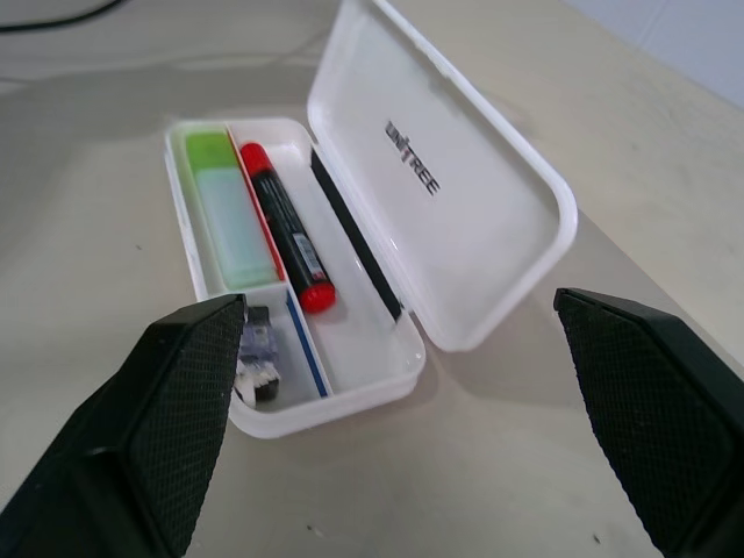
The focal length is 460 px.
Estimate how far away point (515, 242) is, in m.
0.180
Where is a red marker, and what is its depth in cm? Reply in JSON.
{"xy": [314, 287], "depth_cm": 21.5}
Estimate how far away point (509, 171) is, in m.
0.181
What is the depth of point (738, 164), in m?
0.430
